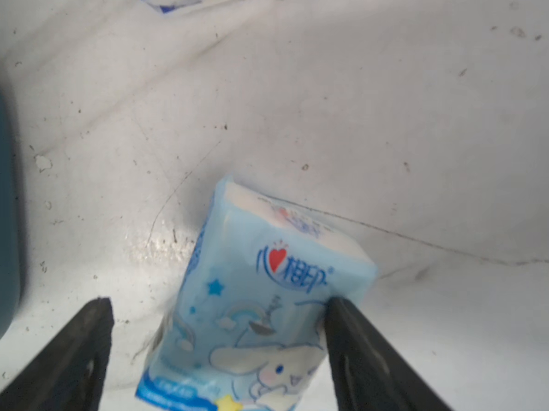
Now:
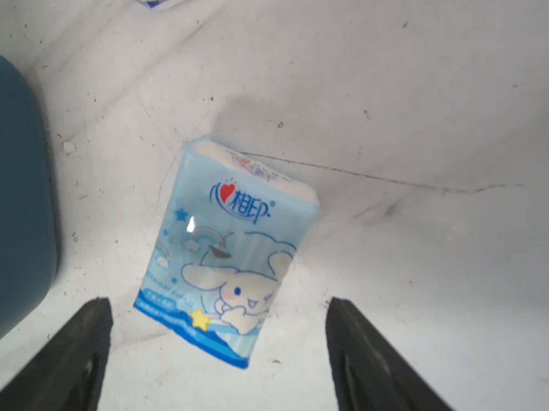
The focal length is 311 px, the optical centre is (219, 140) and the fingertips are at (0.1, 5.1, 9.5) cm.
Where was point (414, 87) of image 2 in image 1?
[464, 143]
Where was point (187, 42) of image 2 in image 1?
[202, 57]
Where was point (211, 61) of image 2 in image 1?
[229, 83]
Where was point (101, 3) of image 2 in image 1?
out of view
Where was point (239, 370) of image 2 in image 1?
out of view
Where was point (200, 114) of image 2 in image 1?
[210, 143]
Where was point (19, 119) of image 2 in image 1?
out of view
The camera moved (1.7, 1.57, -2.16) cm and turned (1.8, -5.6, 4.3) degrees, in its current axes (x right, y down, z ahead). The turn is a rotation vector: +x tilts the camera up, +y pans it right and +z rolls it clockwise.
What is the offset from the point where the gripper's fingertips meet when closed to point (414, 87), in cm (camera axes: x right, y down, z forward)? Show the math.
Same point in image 1: (464, 143)
Lens distortion: small
Corrected for the turn = (464, 143) rotated by (-1.8, 5.6, -4.3) degrees = (517, 132)
Disparity in x = 517 − 414 = 103 px
Pixels from centre = 517 − 219 = 298 px
Depth = (focal length × move right − pixels from centre × move ahead) ÷ disparity = (311 × 1.7 − 298 × (-2.16)) ÷ 103 = (528.7 − (-643.68)) ÷ 103 = 1172.38 ÷ 103 = 11.4 cm
Right of the camera ≈ 7.2 cm
Down from the camera ≈ -1.8 cm
Offset = (right, down, depth) − fingertips = (7.2, -1.8, 11.4) − (0.1, 5.1, 9.5) = (7.1, -6.9, 1.9) cm
Would the fingertips close on that exact spot? no
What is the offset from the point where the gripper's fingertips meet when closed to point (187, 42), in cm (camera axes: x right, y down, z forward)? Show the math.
Same point in image 1: (202, 57)
Lens distortion: small
Corrected for the turn = (202, 57) rotated by (-1.8, 5.6, -4.3) degrees = (227, 68)
Disparity in x = 227 − 187 = 40 px
Pixels from centre = 227 − 219 = 8 px
Depth = (focal length × move right − pixels from centre × move ahead) ÷ disparity = (311 × 1.7 − 8 × (-2.16)) ÷ 40 = (528.7 − (-17.28)) ÷ 40 = 545.98 ÷ 40 = 13.6 cm
Right of the camera ≈ -1.4 cm
Down from the camera ≈ -4.1 cm
Offset = (right, down, depth) − fingertips = (-1.4, -4.1, 13.6) − (0.1, 5.1, 9.5) = (-1.5, -9.2, 4.1) cm
Would the fingertips close on that exact spot? no
